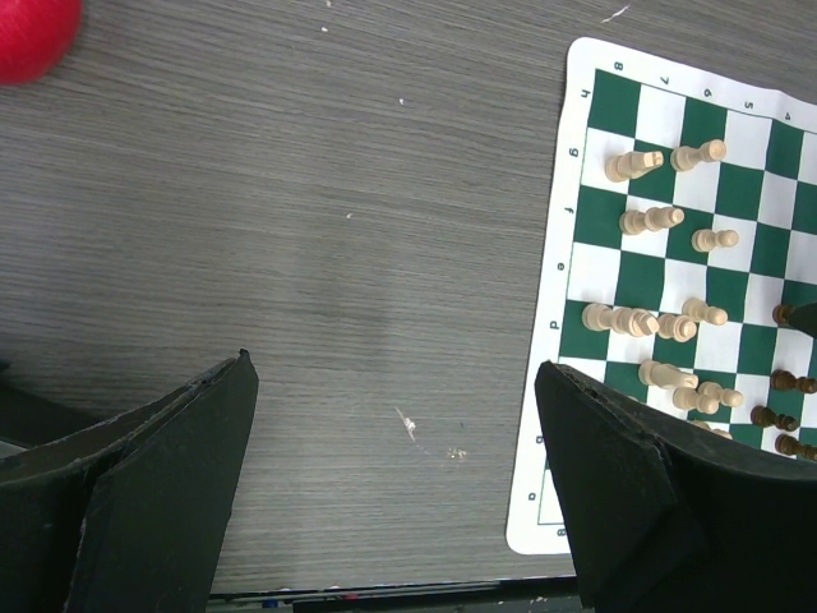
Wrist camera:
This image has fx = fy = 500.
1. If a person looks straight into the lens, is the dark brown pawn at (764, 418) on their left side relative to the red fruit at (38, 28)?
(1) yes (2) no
1
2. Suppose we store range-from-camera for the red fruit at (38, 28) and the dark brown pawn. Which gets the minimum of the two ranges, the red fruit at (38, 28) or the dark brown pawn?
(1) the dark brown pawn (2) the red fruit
2
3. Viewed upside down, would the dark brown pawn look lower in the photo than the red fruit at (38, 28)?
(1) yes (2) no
2
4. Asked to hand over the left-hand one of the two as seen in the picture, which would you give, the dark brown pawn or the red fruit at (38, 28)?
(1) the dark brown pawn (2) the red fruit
2
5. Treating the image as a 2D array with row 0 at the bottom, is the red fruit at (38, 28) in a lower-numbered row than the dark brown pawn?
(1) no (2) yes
1
